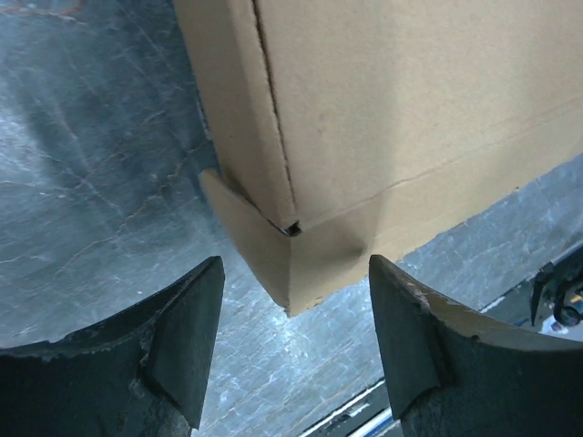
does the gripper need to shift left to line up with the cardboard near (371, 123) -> No
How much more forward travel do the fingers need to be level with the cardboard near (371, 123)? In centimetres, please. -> Approximately 0.7 cm.
